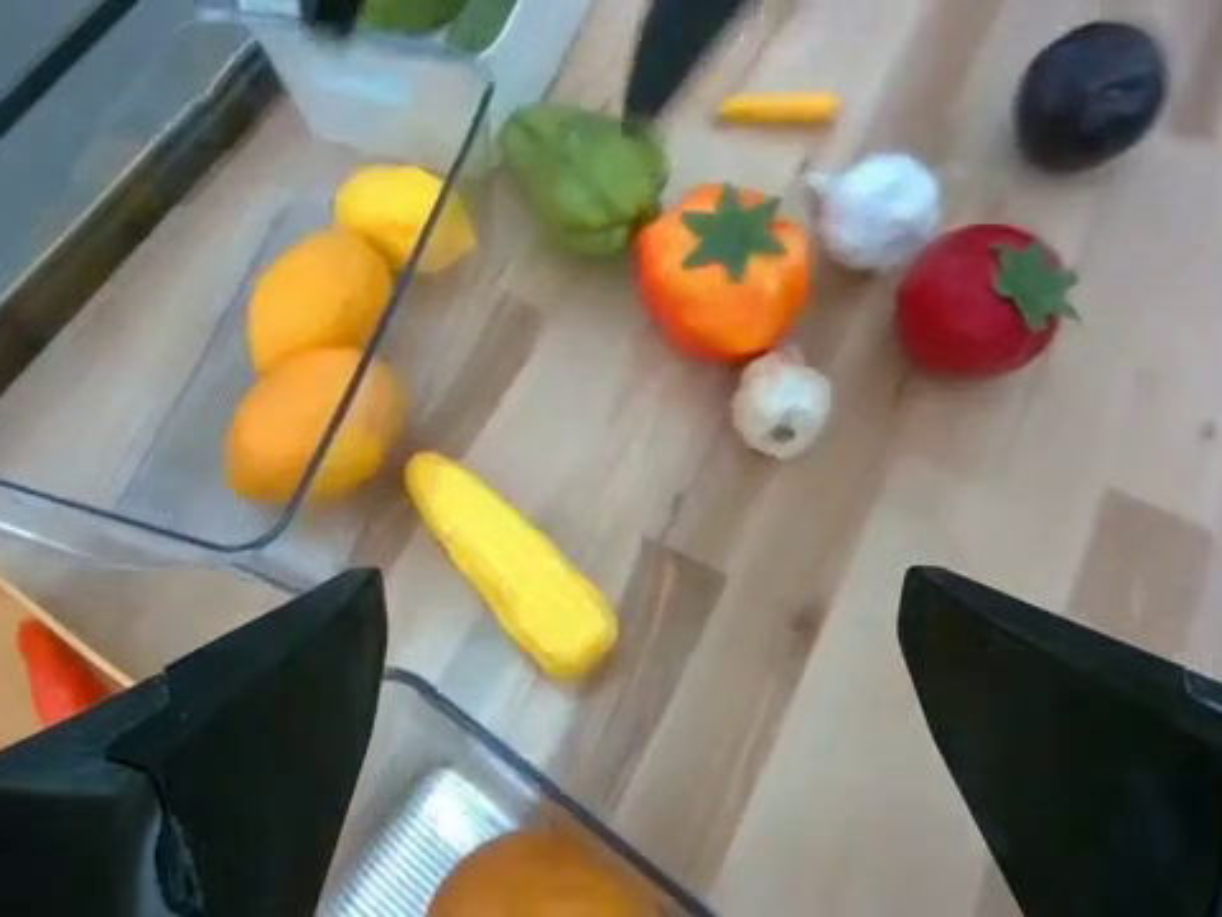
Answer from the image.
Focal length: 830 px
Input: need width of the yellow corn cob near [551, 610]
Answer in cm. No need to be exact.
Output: 3 cm
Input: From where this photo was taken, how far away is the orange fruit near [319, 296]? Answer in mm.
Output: 364 mm
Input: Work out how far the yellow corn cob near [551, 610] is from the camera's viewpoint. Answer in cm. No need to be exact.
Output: 32 cm
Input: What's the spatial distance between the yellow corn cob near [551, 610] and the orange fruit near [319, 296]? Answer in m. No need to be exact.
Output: 0.17 m
